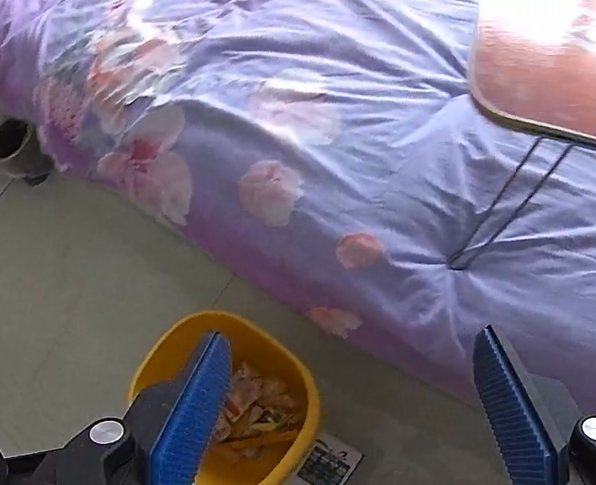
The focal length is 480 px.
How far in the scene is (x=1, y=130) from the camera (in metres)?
1.115

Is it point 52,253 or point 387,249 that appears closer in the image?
point 387,249

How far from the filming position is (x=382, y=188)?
0.496m

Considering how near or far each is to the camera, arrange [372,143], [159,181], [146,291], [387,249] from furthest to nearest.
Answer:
[146,291] → [159,181] → [372,143] → [387,249]

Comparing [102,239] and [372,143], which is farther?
[102,239]

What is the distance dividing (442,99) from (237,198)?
0.292 meters

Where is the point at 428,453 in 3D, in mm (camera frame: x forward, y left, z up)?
(806, -235, -402)

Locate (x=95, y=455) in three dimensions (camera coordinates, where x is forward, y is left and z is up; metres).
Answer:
(0.072, 0.036, -0.037)

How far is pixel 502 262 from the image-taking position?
46.3 cm

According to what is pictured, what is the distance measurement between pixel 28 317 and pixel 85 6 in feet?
2.470

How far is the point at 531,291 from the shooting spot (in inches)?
17.18

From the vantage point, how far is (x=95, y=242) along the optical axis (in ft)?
3.627

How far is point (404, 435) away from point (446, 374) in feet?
1.387

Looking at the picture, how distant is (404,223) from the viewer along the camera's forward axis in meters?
0.485

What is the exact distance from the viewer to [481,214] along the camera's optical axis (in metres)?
0.485

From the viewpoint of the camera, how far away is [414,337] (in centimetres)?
46.6

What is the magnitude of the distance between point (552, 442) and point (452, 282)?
0.425 meters

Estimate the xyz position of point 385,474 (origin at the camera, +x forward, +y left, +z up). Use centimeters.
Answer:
(80.1, -15.3, -43.6)

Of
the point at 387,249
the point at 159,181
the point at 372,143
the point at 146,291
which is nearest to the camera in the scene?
the point at 387,249

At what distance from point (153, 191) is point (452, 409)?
66.2 centimetres

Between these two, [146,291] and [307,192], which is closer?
[307,192]

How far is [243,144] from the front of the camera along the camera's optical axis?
0.538 meters

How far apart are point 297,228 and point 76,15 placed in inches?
21.85
